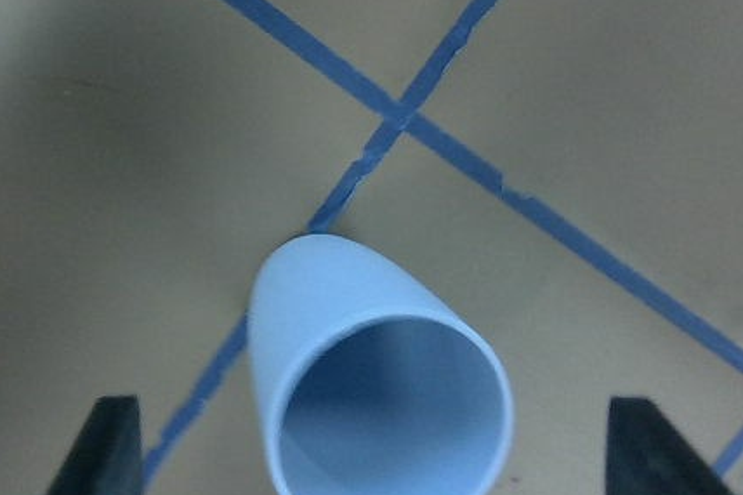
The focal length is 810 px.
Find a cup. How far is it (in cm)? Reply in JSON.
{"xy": [382, 398], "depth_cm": 31.2}
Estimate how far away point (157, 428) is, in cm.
34.4
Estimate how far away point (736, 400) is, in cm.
39.4
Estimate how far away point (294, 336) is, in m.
0.242
